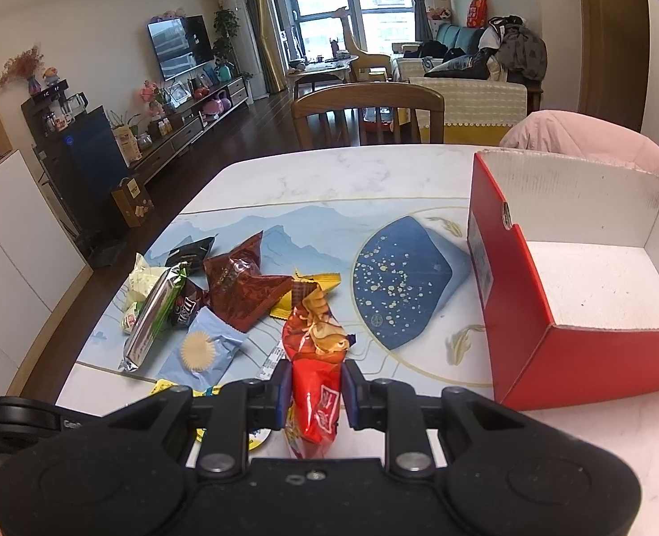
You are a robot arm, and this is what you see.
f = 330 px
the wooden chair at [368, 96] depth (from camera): 34.8in
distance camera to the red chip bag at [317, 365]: 5.0in
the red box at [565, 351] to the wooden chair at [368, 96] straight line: 36.2in
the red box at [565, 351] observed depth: 5.8in
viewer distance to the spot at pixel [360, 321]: 11.7in
